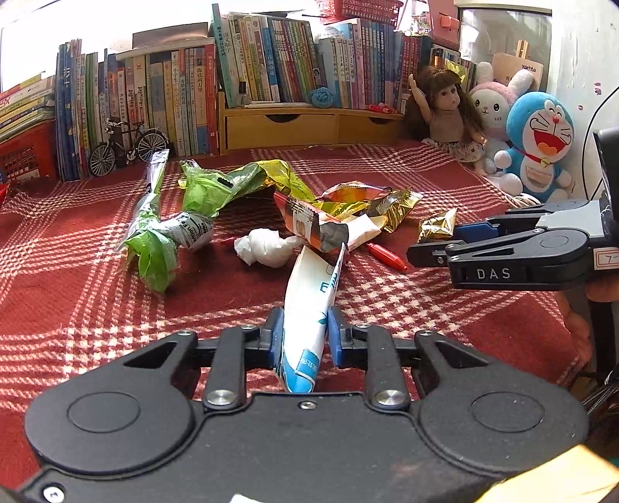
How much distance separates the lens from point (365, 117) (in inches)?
24.37

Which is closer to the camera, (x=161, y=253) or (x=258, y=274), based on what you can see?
(x=161, y=253)

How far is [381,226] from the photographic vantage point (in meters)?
0.287

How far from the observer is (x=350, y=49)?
53.4 centimetres

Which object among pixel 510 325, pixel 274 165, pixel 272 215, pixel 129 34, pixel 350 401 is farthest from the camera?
pixel 129 34

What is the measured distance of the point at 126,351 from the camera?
0.159 m

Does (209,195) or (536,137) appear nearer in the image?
(209,195)

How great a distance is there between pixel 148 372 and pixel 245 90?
0.605 m

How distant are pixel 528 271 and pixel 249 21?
2.145 ft

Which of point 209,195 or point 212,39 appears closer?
point 209,195

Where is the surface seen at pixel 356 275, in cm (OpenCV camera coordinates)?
(4.2, 2.7, 24.9)

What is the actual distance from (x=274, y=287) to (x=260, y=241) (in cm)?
4.0

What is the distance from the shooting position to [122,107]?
1.452 feet

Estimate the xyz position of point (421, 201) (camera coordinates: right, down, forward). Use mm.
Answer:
(163, -61, 388)

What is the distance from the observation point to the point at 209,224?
238 millimetres

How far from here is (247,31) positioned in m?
0.485

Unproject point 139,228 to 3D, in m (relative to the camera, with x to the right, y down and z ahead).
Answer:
(-0.147, -0.014, 0.222)

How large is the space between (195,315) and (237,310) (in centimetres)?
3.2

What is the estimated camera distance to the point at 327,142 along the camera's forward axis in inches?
24.08

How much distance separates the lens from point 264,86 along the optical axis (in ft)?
1.857

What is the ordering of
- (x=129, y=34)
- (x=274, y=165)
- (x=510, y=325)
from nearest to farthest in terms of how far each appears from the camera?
(x=510, y=325)
(x=274, y=165)
(x=129, y=34)

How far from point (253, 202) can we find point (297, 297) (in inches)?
8.07

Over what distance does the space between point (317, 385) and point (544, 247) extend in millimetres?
152
